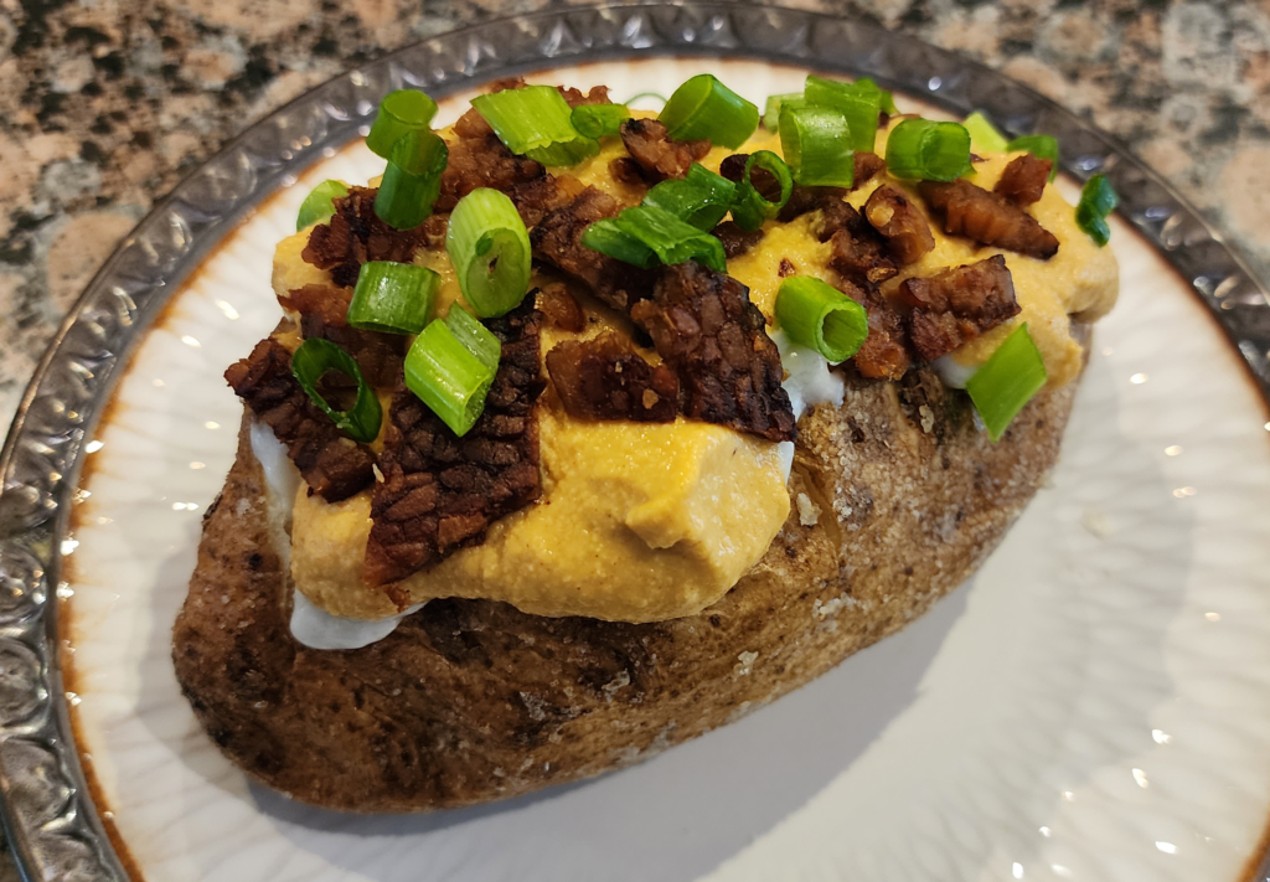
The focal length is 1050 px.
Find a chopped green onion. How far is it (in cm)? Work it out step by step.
Position in the image: (454, 367)
Edges: (454, 432), (458, 304)
Span in the image = sqrt((458 - 454)**2 + (432 - 304)**2) = 128 px
True span ~ 1.5 cm
Distance = focal length * true span / span in the image = 1050 * 1.5 / 128 = 12.3 cm
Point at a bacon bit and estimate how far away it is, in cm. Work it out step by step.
Position in the image: (454, 467)
Edges: (377, 583), (540, 316)
Span in the image = sqrt((540 - 377)**2 + (583 - 316)**2) = 313 px
True span ~ 3.5 cm
Distance = focal length * true span / span in the image = 1050 * 3.5 / 313 = 11.7 cm
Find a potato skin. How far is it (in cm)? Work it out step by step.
Position in the image: (592, 670)
Edges: (211, 733), (1049, 467)
Span in the image = sqrt((1049 - 211)**2 + (733 - 467)**2) = 879 px
True span ~ 12.0 cm
Distance = focal length * true span / span in the image = 1050 * 12.0 / 879 = 14.3 cm
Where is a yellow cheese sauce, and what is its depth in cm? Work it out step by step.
Position in the image: (667, 473)
Edges: (324, 607), (1105, 251)
Span in the image = sqrt((1105 - 324)**2 + (607 - 251)**2) = 858 px
True span ~ 9.8 cm
Distance = focal length * true span / span in the image = 1050 * 9.8 / 858 = 12.0 cm
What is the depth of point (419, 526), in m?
0.117
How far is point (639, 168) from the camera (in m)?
0.138
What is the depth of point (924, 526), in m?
0.152
